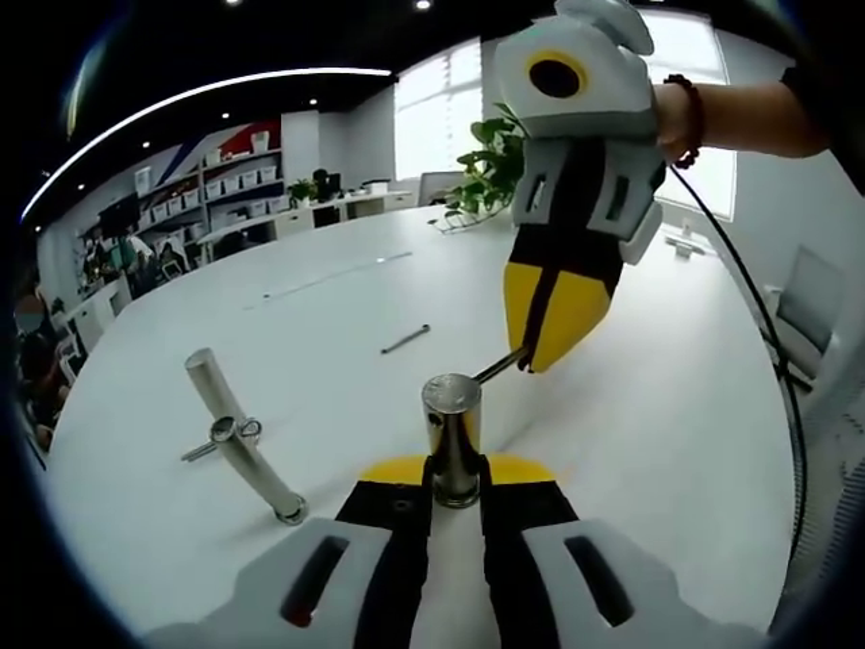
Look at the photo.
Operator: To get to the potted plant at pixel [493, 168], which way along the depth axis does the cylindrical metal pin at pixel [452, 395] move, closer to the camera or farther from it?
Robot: Farther.
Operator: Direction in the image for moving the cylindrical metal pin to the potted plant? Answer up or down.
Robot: Up.
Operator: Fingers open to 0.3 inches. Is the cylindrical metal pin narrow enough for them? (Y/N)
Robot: N.
